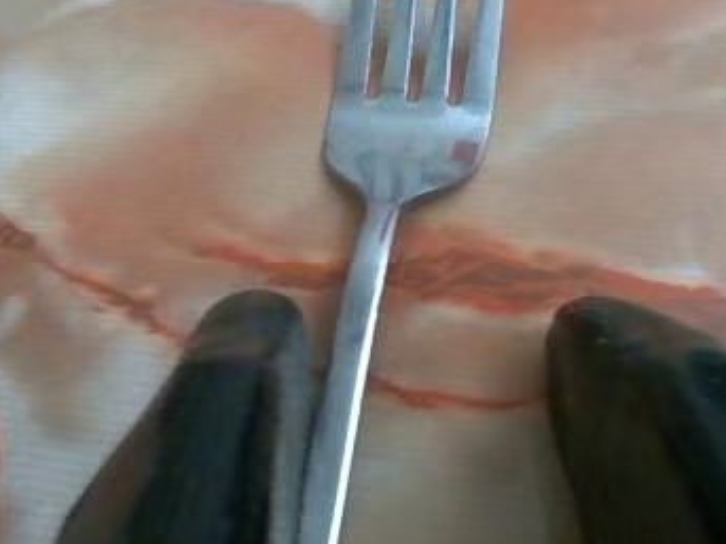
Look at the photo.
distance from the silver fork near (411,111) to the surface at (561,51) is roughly 2.5 centimetres
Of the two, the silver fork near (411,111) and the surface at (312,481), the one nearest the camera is the surface at (312,481).
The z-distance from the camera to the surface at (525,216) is 11.7 centimetres.
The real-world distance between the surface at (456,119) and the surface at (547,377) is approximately 4.0 centimetres.
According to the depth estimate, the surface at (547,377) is 11.1 centimetres from the camera.
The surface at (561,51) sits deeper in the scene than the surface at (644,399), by 4.5 centimetres.
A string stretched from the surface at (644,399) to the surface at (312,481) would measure 4.1 centimetres.
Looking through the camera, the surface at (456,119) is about 12.6 centimetres away.
